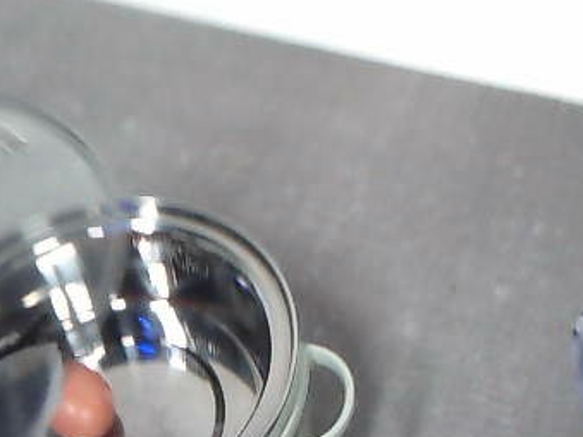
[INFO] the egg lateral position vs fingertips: 5.7 in left
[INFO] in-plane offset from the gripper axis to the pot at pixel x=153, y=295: 4.6 in left; 8.1 in down
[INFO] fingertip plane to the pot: 14.8 in
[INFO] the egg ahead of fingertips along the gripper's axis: 11.1 in
